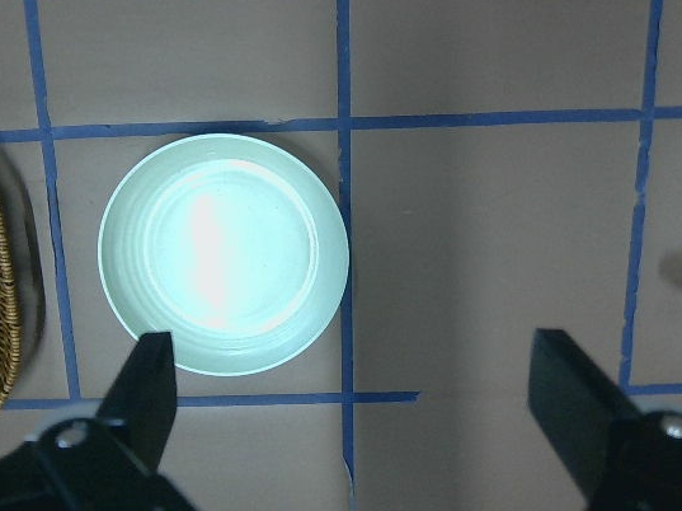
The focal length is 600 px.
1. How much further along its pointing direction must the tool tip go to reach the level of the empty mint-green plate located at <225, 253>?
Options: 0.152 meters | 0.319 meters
0.319 meters
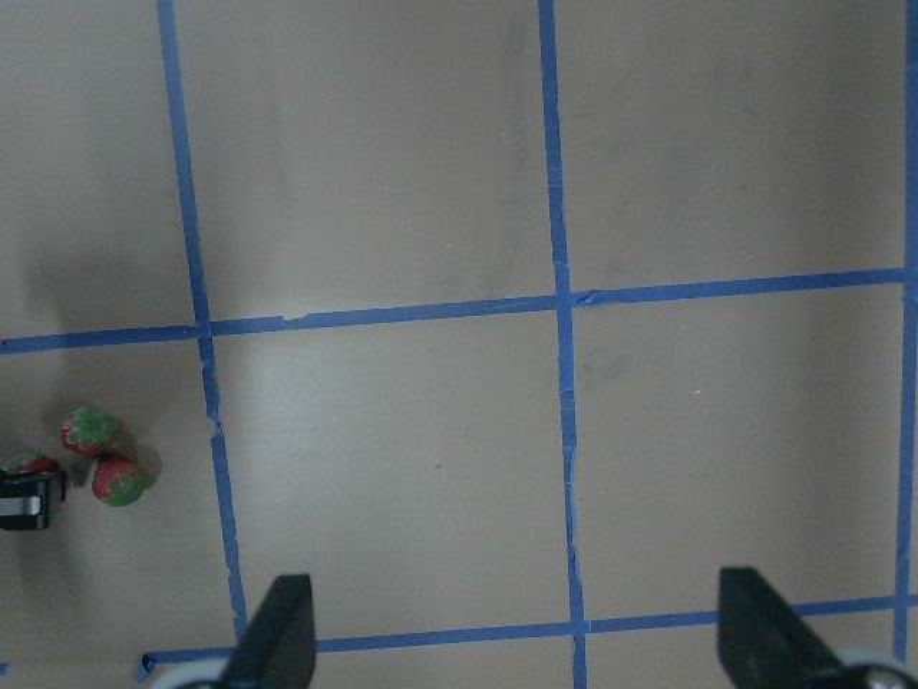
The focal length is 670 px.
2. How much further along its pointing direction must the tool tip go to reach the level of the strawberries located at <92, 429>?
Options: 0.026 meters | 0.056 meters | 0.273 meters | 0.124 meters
0.273 meters
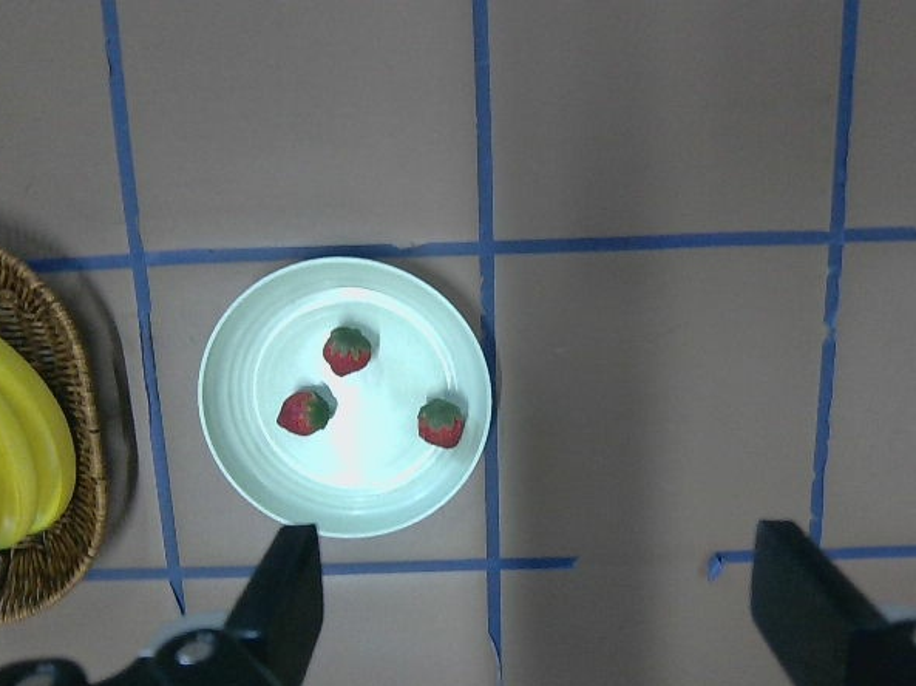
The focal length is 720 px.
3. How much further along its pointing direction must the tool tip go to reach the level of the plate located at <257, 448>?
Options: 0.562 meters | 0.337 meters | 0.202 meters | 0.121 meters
0.337 meters
